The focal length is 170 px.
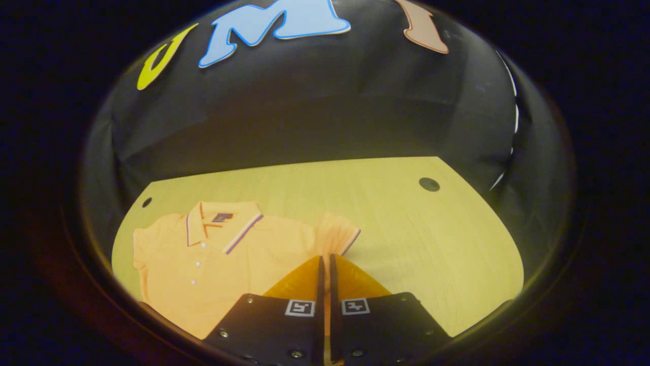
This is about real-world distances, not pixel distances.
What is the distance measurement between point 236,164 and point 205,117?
0.581 feet

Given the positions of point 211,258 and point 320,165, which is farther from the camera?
point 320,165

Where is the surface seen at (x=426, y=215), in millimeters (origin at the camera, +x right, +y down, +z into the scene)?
(183, 57, 247)

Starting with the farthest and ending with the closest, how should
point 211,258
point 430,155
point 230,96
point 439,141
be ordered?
point 430,155 → point 439,141 → point 230,96 → point 211,258

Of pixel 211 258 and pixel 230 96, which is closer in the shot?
pixel 211 258

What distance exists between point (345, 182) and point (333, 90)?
0.224 meters

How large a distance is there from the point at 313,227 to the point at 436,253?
20.2cm

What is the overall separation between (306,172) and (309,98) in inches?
7.53

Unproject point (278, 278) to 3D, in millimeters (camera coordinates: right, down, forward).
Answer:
(-60, 133, 173)

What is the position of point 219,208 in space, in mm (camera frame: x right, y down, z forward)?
(-220, 48, 285)

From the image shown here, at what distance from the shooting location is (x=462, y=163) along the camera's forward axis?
0.368 meters

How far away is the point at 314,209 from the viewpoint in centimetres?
28.2

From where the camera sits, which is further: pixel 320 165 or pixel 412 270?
pixel 320 165

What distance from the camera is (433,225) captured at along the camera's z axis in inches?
8.99

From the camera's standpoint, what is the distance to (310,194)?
316mm

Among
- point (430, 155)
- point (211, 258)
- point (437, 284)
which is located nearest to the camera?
point (437, 284)

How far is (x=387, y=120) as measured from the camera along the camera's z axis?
33.6cm

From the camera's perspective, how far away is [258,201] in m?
0.305

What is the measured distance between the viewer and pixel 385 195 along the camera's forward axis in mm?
300

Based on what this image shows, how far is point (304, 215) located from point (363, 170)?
19.2 cm

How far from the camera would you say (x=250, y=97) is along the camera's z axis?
269mm

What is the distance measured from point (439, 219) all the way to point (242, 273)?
334mm

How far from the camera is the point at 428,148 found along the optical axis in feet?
1.313
